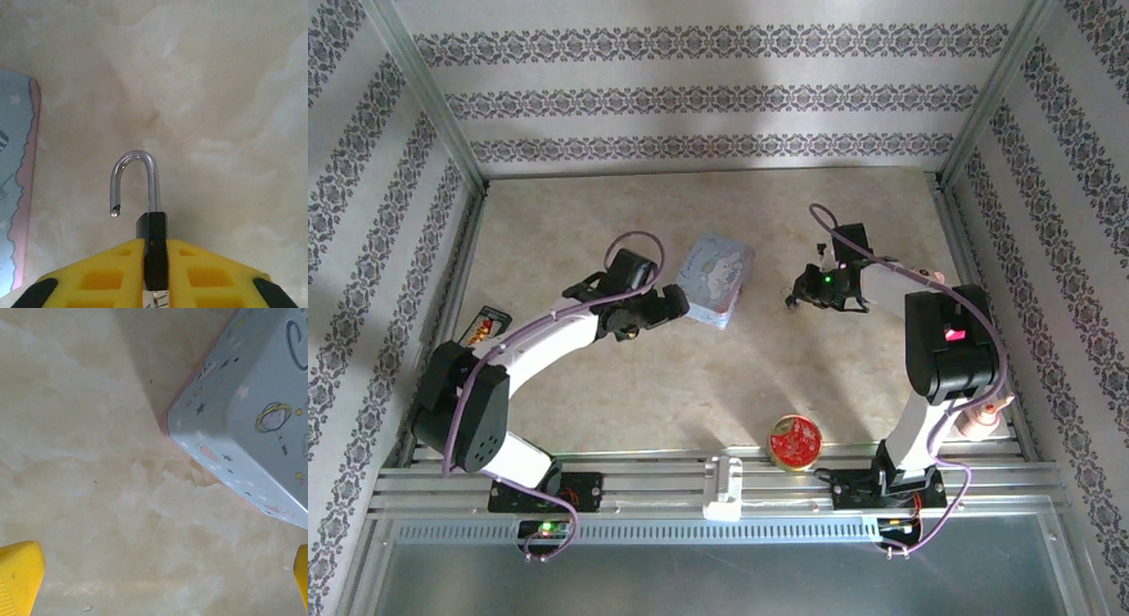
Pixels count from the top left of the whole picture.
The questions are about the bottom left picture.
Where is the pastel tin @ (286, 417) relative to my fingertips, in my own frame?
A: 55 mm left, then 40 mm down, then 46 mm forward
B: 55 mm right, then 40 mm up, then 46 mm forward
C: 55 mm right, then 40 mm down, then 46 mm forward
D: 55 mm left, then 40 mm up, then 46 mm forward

B

